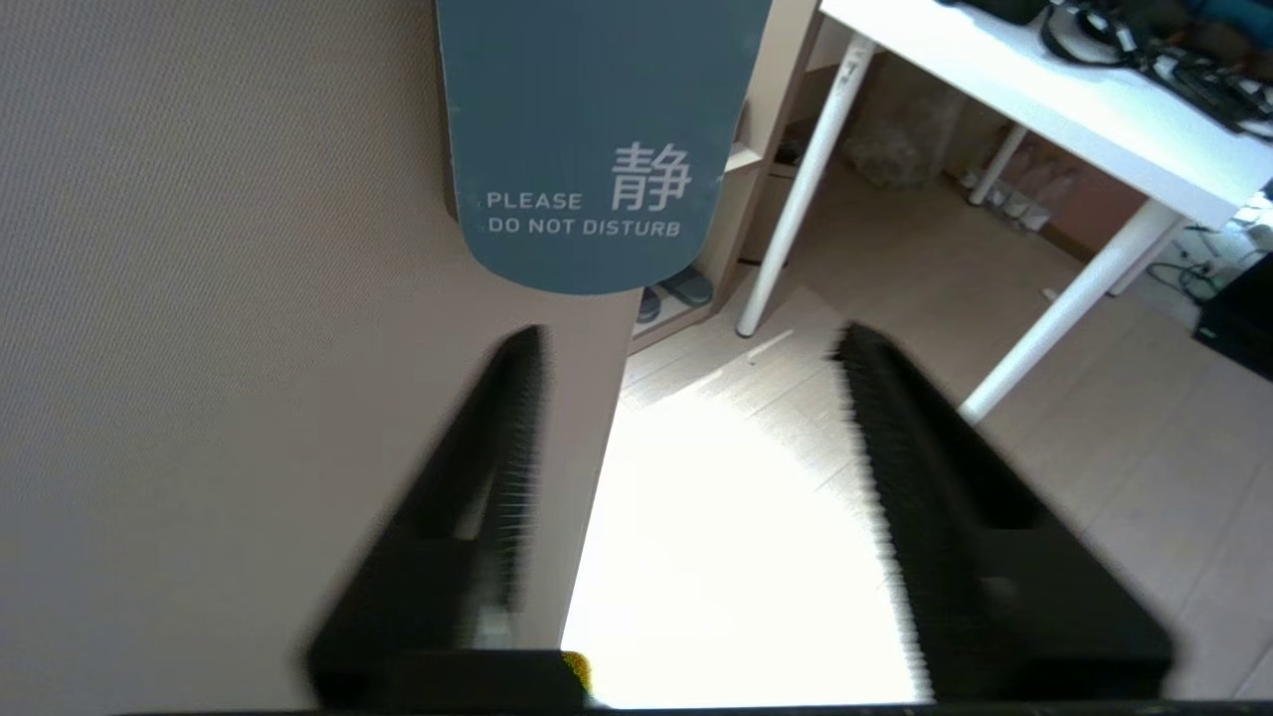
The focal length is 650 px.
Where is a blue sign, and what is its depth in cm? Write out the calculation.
Location: (594, 86)
Endpoints: (452, 147), (729, 147)
Size in the image = 729 - 452 = 277 px
Physical size ≈ 8.8 cm
Depth = focal length · physical size / size in the image = 650 · 8.8 / 277 = 20.6 cm
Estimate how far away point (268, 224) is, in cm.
25.6
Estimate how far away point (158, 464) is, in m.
0.33
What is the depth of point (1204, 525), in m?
1.35
